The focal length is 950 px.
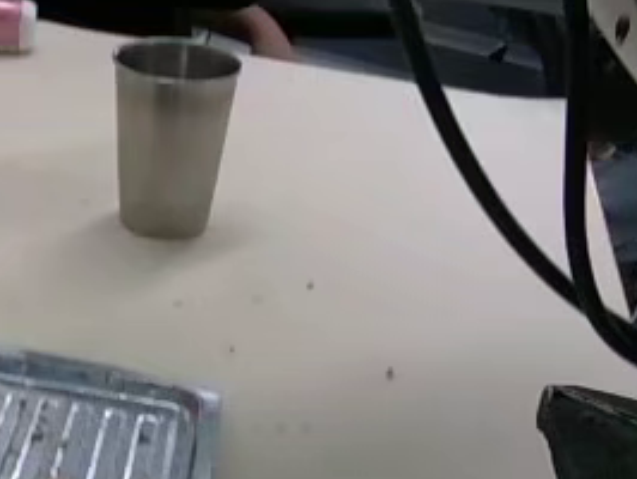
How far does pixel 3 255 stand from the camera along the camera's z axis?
0.432 meters

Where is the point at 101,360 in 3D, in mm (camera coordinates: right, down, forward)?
(-88, 49, 372)

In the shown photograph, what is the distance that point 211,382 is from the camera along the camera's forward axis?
372 mm

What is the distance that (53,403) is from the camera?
1.075 feet

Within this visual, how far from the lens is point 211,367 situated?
1.251 feet

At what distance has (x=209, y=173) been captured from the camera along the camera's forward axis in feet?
1.513

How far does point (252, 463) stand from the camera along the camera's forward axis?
33.4cm

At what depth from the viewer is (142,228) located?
0.473m

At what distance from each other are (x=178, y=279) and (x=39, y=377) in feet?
0.376

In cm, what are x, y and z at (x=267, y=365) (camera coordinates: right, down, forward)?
(-2.2, 5.3, 39.1)

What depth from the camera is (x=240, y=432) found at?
0.347 meters

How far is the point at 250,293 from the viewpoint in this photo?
1.455 ft

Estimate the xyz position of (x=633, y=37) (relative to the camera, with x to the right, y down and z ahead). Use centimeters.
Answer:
(8.2, -5.3, 27.3)
